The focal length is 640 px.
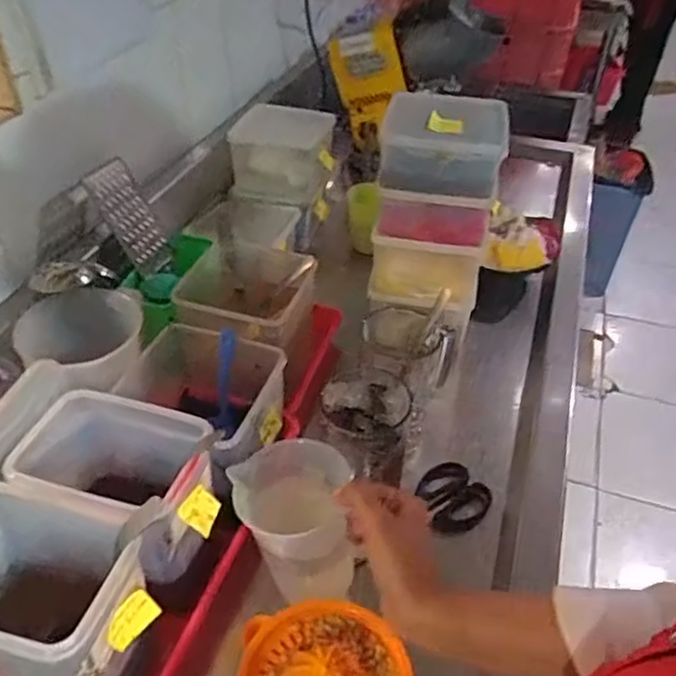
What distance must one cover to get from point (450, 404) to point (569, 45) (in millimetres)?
1731

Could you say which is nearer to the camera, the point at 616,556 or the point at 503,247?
the point at 503,247

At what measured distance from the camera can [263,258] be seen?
800 millimetres

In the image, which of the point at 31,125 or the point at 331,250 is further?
the point at 331,250

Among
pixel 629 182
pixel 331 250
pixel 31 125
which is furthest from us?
pixel 629 182

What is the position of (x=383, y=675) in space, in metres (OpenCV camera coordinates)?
(0.037, 0.270, 0.515)

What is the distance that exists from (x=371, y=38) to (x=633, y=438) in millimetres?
1517

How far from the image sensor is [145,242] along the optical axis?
2.708ft

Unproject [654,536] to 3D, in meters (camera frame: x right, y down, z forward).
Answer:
(0.816, 0.512, 1.655)

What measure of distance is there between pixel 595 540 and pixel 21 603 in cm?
141.2

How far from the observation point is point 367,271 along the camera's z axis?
110.5cm

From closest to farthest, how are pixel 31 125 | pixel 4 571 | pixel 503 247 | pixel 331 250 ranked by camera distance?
pixel 4 571 < pixel 31 125 < pixel 503 247 < pixel 331 250

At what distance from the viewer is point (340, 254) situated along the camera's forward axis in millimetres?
1083

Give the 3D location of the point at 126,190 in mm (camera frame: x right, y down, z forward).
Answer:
(-261, -182, 792)

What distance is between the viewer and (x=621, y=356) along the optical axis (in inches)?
91.89

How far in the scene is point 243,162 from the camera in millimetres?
1026

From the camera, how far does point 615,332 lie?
243.7 cm

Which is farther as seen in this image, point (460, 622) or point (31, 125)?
point (31, 125)

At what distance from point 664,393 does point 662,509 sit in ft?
1.94

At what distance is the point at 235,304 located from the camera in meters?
0.80

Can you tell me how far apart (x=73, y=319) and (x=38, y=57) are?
0.27 meters

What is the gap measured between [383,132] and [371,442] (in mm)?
332

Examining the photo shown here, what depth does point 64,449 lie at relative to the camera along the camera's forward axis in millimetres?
579
